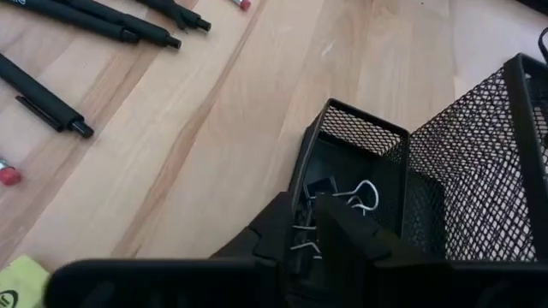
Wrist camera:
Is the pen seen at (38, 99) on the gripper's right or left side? left
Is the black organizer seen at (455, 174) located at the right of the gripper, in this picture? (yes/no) yes
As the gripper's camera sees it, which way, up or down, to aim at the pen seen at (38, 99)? up
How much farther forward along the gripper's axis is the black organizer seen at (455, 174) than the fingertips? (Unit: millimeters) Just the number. 45
